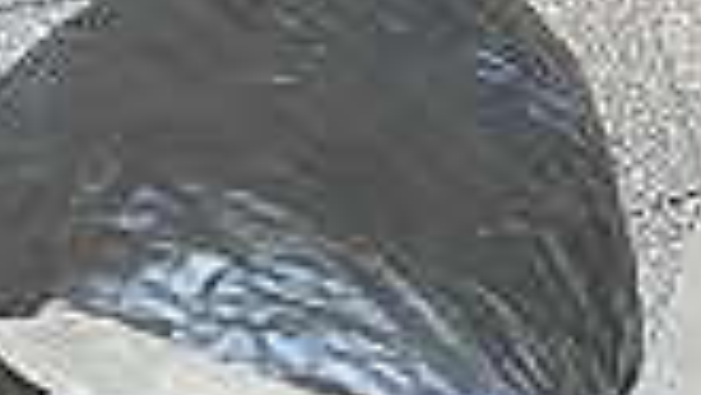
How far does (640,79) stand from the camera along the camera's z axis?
43.04 inches

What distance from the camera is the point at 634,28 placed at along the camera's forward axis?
1.107m

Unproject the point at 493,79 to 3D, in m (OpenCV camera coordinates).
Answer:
(0.048, -0.039, 0.192)

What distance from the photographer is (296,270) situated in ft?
0.405

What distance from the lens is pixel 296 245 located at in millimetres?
126

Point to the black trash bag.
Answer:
[340,136]

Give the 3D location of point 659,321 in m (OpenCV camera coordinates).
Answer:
(0.584, 0.235, 1.034)

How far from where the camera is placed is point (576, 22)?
1.041 m

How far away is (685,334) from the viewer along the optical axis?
3.452ft

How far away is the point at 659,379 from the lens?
102.1 cm

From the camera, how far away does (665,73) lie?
1118mm
